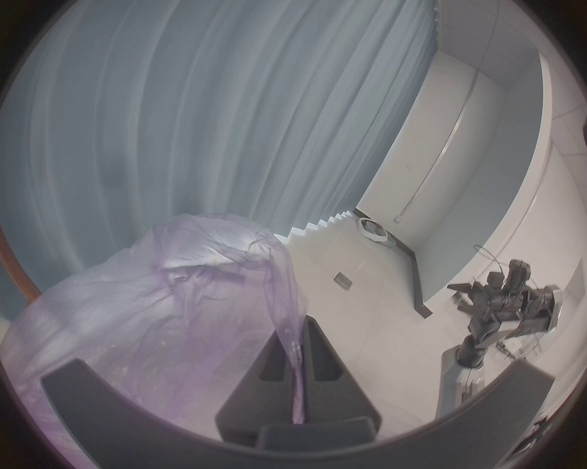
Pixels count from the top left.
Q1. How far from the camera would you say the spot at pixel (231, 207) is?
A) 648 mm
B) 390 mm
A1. A

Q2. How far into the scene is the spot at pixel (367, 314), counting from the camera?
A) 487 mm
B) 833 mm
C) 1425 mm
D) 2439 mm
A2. B

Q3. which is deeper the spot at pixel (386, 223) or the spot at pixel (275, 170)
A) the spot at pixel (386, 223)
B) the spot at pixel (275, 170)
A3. A

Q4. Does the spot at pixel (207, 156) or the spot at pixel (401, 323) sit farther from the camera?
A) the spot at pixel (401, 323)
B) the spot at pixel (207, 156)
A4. A

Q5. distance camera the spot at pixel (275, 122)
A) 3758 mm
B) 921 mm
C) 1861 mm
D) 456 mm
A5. D

